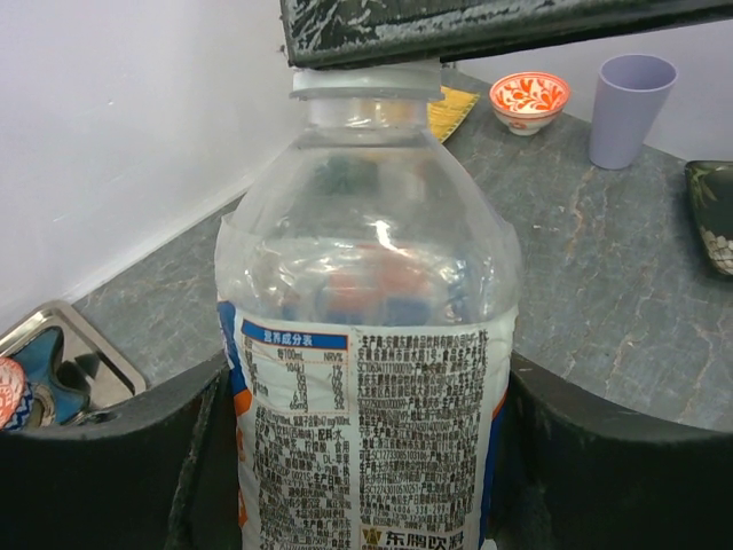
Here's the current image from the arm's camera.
Toward the lilac cup at (635, 83): must the white cap at (416, 79) shift left or right in the frame? -> right
which way does the white cap at (416, 79) need to move to get to the red-patterned bowl at (528, 100)? left or right? -> right
Compared with 20 centimetres, is the red-patterned bowl at (528, 100) wider? (yes/no) -> no
Can you tell whether the white cap at (416, 79) is farther from the camera or closer to it than the red-patterned bowl at (528, 100)? -> closer
In comparison to the lilac cup at (635, 83), how is the white cap at (416, 79) placed relative to the camera: farther or closer? -> closer
Is the lilac cup at (635, 83) narrow enough for gripper fingers that max out at 20 centimetres? (yes/no) -> yes
